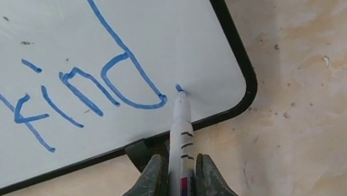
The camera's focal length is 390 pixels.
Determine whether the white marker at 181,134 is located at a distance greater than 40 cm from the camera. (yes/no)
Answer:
No
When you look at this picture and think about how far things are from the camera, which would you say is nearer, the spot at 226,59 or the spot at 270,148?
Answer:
The spot at 226,59
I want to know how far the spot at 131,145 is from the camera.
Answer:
22.3 cm
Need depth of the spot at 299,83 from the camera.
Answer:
23.0 cm
